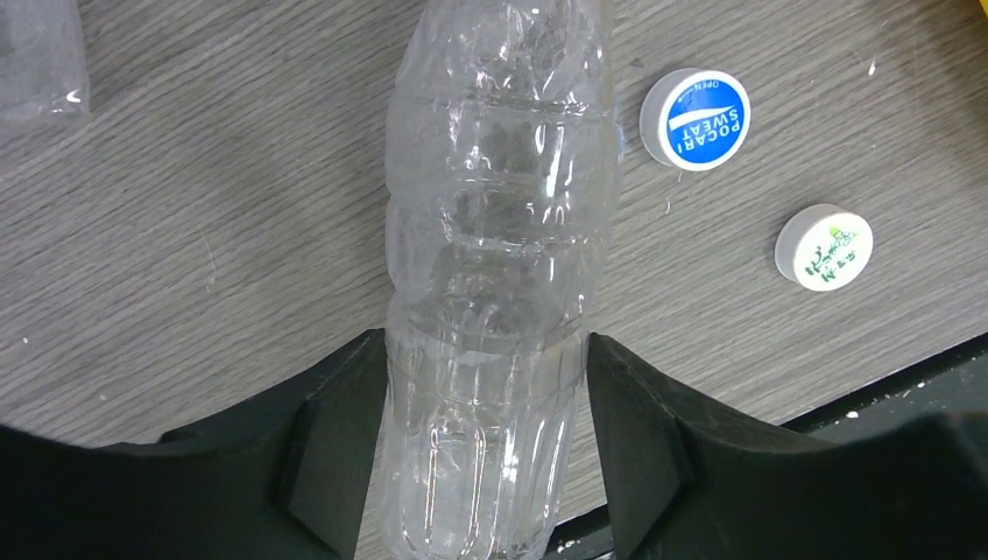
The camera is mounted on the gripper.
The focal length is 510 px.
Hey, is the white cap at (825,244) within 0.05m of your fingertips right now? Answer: No.
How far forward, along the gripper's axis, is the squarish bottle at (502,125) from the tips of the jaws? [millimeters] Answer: 14mm.
